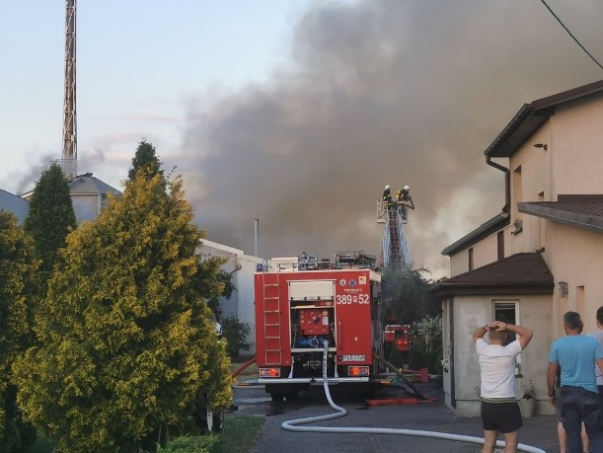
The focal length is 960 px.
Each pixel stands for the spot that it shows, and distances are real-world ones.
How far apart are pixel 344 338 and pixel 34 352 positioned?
11.0 metres

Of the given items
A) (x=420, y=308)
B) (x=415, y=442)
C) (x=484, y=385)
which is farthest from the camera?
(x=420, y=308)

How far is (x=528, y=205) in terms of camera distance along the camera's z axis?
649 inches

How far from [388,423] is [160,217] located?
724 cm

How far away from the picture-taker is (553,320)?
59.5ft

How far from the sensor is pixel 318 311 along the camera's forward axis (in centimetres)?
2290

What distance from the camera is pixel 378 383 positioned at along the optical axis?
77.9 ft

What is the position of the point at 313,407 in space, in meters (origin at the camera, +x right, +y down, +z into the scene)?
(0.27, 4.16, 22.20)

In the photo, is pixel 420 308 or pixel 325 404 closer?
pixel 325 404

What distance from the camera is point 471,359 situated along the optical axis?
18.8 m

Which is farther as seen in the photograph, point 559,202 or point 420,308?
point 420,308

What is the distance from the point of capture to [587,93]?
59.3 feet

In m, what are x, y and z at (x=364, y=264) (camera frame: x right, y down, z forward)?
(1.59, 0.97, 24.23)

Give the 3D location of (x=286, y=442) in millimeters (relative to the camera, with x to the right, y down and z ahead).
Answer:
(-231, 3355, 14970)

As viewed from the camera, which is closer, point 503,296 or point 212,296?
point 212,296

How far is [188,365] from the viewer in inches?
465

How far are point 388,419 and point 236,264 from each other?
37.2 m

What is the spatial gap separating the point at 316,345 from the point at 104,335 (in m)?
11.4

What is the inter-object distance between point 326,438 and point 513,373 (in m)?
6.18

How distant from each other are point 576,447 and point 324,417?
8.31 m

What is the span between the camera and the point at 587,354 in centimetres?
1003

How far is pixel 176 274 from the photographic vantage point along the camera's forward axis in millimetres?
12118

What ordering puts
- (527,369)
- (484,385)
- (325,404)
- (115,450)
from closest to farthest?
(484,385), (115,450), (527,369), (325,404)
